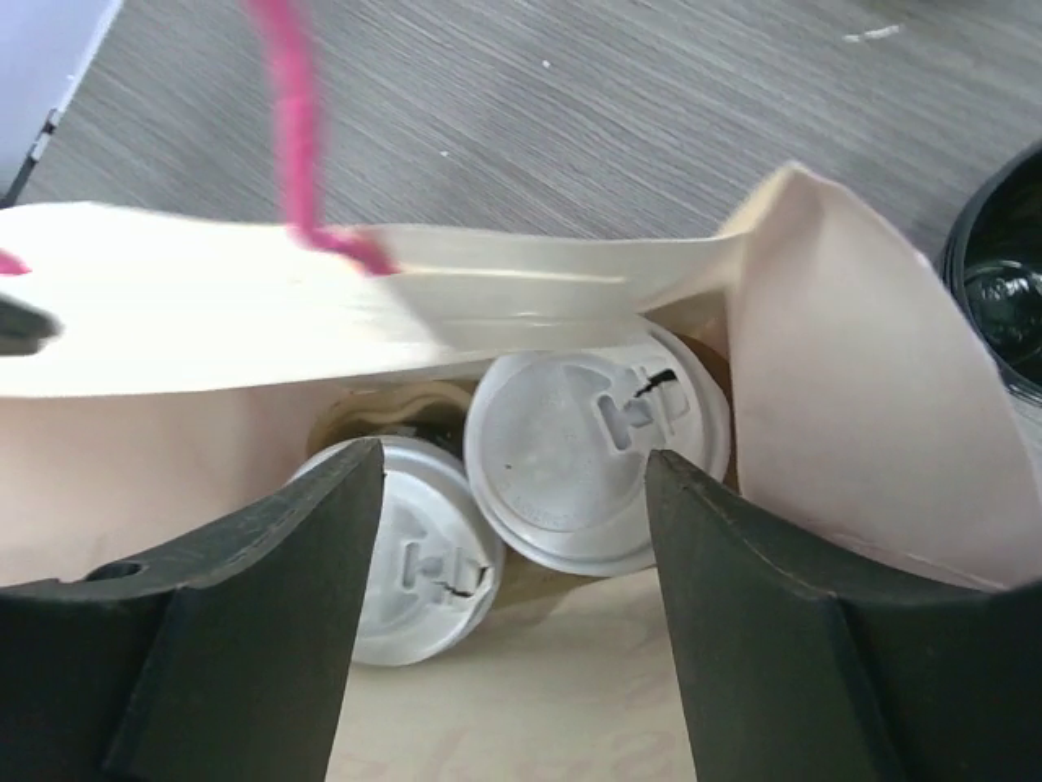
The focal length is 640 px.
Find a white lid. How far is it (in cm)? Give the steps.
Location: (435, 571)
Edges: (422, 659), (447, 455)
Span in pixels = sqrt((447 - 422)**2 + (659 - 455)**2) = 206 px
Real span ~ 7.7 cm
Distance = focal length * real span / span in pixels = 640 * 7.7 / 206 = 23.9 cm
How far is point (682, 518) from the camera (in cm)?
11.8
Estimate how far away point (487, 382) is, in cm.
22.0
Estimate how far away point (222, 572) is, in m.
0.077
